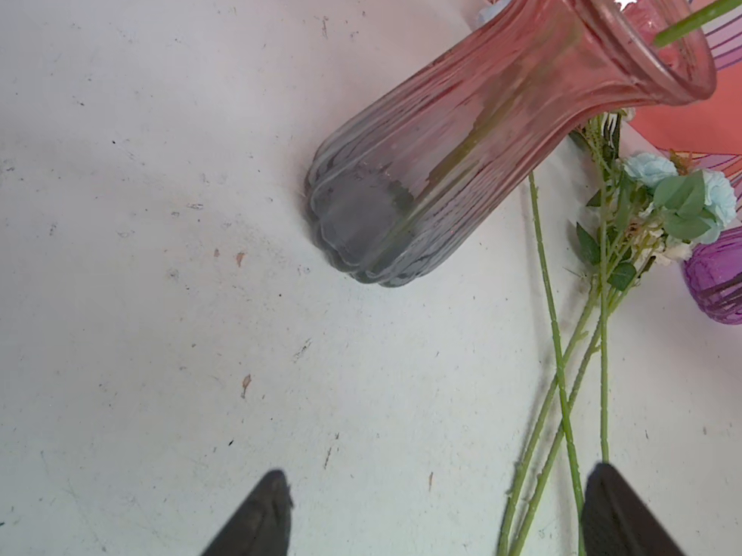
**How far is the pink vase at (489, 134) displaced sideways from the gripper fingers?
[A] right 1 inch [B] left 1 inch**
[A]

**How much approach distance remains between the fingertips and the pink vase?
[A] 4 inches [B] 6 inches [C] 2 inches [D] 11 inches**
[B]

